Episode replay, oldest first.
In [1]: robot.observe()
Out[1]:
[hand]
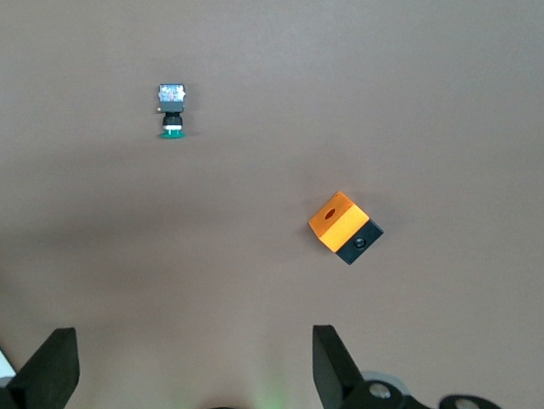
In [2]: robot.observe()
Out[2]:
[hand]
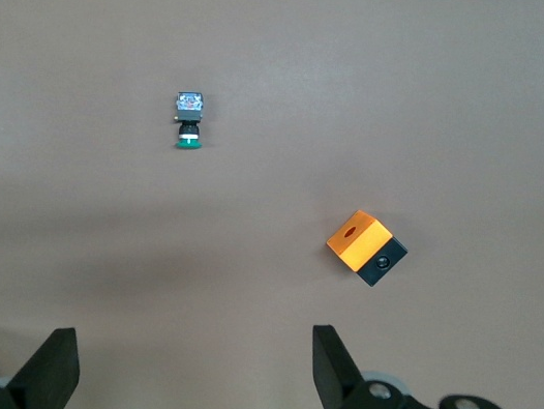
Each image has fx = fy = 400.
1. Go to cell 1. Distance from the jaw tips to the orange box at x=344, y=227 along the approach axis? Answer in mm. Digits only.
402
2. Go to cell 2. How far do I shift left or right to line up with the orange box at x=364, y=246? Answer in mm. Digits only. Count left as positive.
-206
